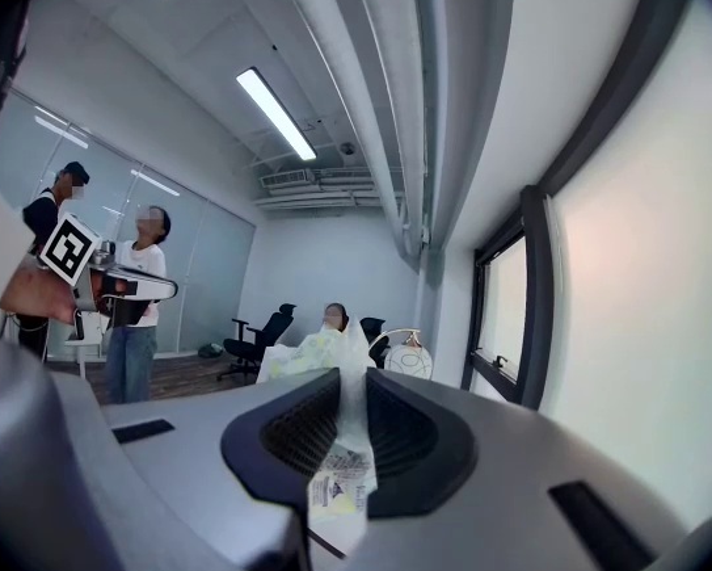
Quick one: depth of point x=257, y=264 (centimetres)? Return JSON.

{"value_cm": 343.6}

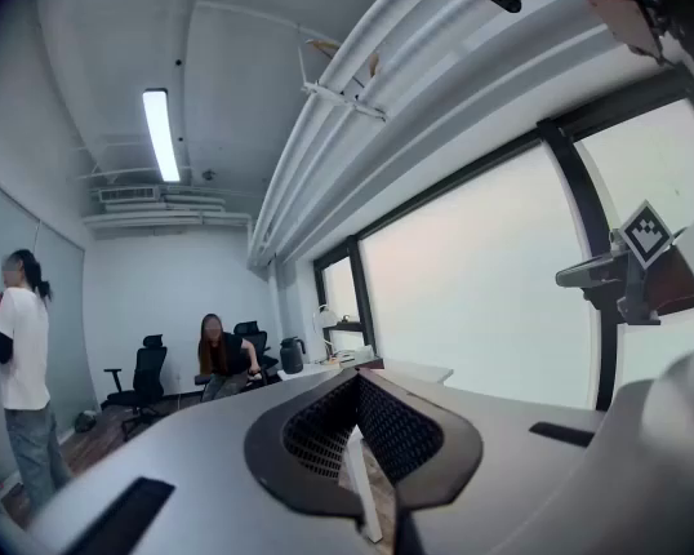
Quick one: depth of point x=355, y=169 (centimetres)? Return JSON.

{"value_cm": 123.4}

